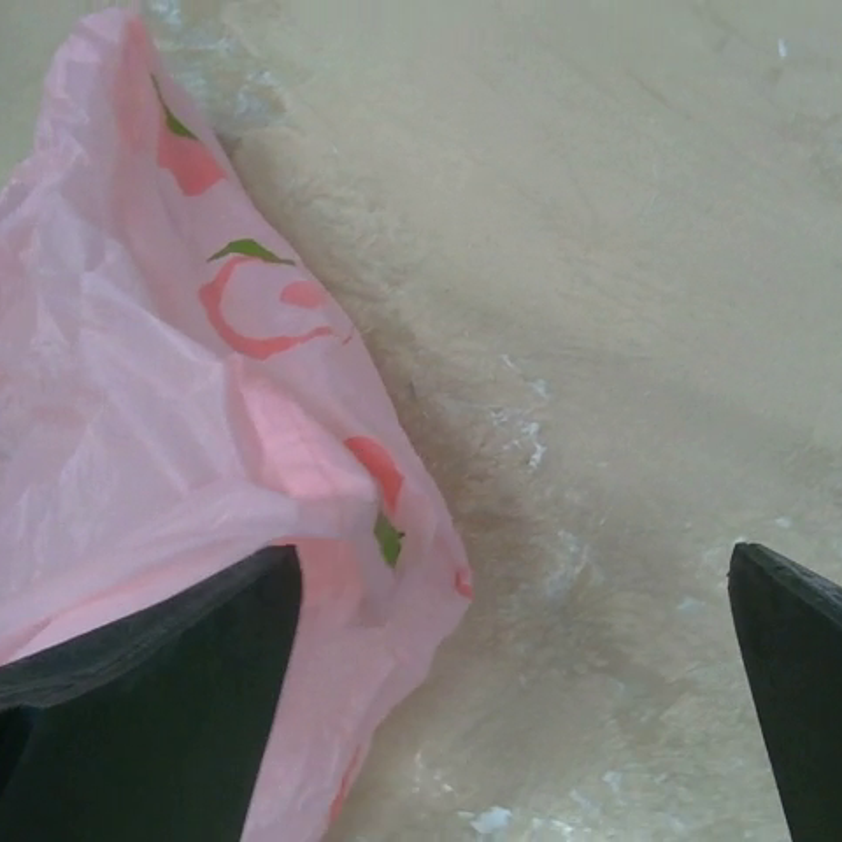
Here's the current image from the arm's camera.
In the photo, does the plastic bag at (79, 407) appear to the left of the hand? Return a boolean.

true

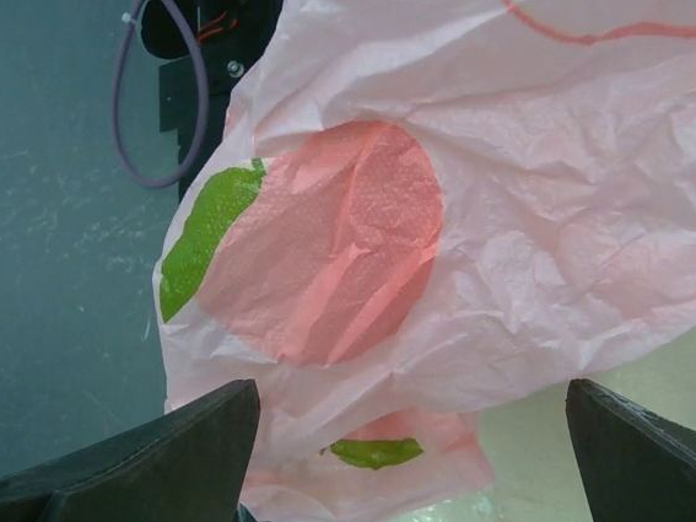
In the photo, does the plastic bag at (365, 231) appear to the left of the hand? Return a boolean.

true

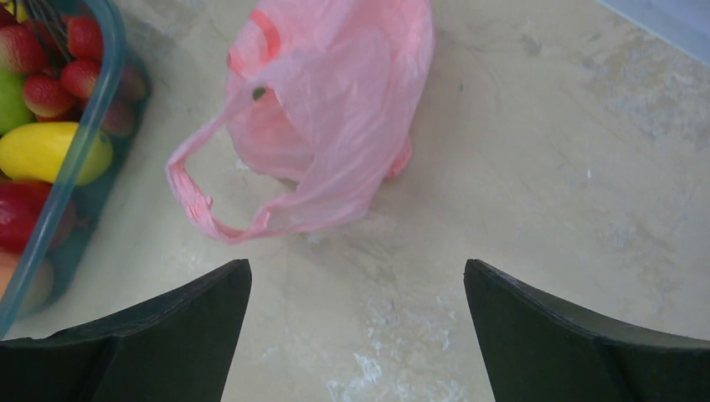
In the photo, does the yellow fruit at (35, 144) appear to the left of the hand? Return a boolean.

true

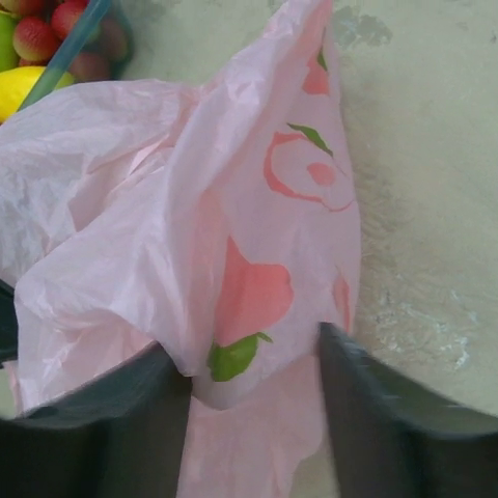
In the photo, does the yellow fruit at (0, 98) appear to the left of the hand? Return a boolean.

true

